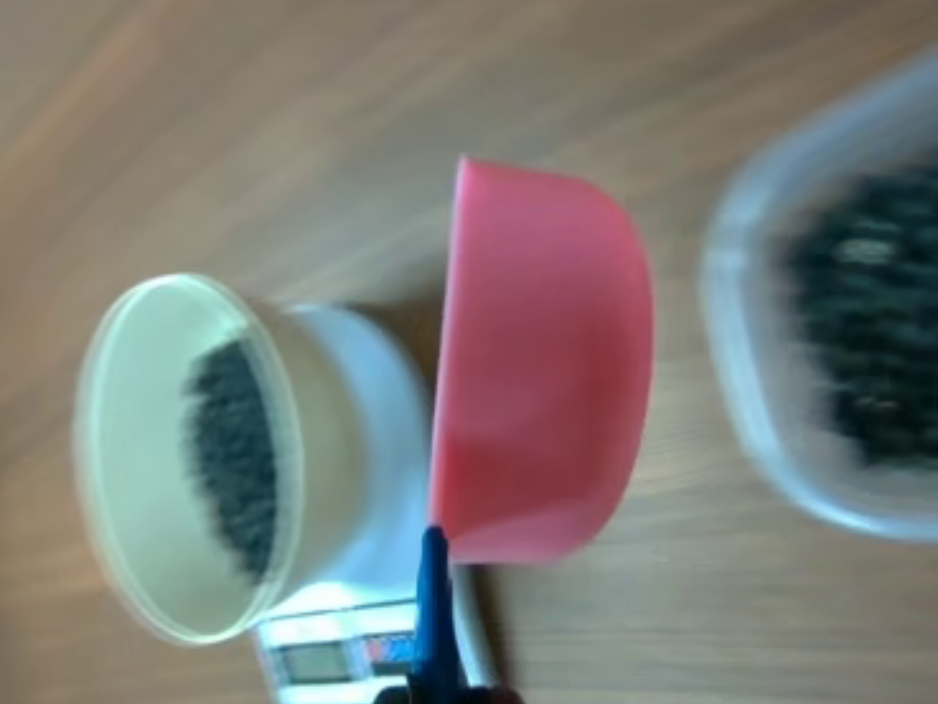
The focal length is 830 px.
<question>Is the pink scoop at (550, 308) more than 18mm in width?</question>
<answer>Yes</answer>
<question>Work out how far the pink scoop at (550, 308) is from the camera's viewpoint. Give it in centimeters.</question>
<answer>It's roughly 12.8cm from the lens.</answer>
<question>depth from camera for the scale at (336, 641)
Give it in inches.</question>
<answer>Roughly 17.3in from the viewpoint.</answer>
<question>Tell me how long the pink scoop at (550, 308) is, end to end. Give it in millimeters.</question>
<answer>63mm.</answer>
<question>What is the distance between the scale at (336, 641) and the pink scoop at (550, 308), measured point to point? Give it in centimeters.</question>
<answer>Roughly 34.9cm.</answer>
